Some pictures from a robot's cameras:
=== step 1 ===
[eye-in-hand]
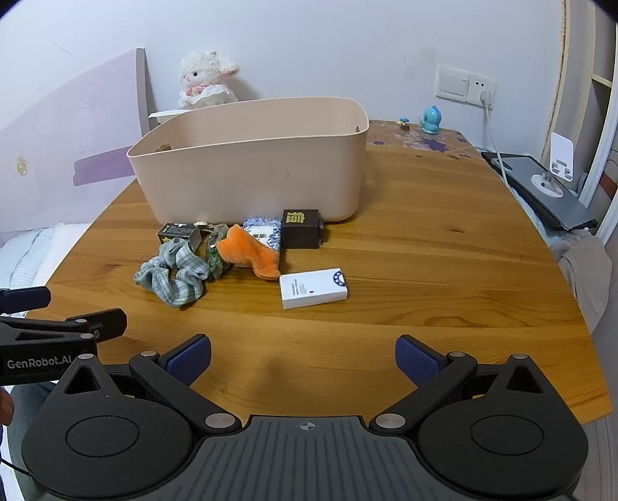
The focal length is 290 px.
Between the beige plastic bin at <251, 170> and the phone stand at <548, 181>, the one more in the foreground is the beige plastic bin.
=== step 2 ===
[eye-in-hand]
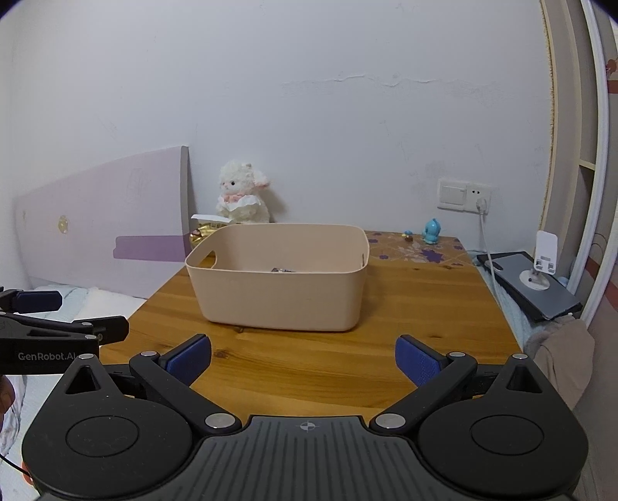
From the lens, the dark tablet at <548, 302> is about 53.9 cm away.
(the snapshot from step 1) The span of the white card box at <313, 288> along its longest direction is 5.9 cm.
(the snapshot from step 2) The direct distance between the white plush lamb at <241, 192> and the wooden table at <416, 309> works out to 54.7 cm.
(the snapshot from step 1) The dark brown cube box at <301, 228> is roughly 4.6 cm across.
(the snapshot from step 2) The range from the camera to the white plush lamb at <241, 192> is 76.4 cm.
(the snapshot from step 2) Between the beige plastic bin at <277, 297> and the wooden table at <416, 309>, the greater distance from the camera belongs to the wooden table.
